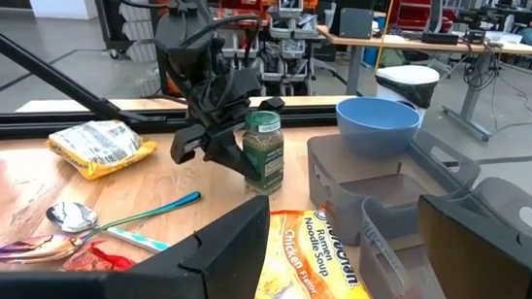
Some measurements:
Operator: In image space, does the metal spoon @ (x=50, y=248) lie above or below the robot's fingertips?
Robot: The metal spoon @ (x=50, y=248) appears below the robot's fingertips in the picture.
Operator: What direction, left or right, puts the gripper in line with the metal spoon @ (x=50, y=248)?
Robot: Confirmed: left.
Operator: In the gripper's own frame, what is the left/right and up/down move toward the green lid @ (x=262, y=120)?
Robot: The gripper should go 0.075 m left and 0.047 m down.
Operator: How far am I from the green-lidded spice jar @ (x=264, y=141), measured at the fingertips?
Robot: 0.298 m from the fingertips.
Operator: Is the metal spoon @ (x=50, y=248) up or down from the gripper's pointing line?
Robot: The gripper should go down.
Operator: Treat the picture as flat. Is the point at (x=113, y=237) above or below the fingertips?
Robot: In the picture, the point at (x=113, y=237) is below the fingertips.
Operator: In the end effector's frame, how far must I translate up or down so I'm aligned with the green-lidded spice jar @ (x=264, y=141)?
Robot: Shift 0.070 m down.
